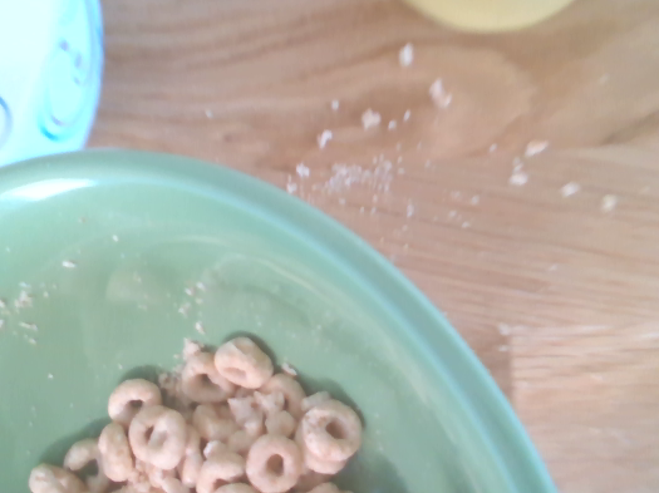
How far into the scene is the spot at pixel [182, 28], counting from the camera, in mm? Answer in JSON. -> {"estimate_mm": 238}
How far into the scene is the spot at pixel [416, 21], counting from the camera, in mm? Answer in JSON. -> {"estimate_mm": 232}
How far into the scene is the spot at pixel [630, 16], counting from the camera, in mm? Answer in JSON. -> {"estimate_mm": 227}
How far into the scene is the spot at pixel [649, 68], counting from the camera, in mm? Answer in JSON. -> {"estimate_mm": 226}
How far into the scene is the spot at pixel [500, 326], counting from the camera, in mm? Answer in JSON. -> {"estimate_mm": 225}
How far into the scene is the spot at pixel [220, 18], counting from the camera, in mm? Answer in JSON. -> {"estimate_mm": 237}
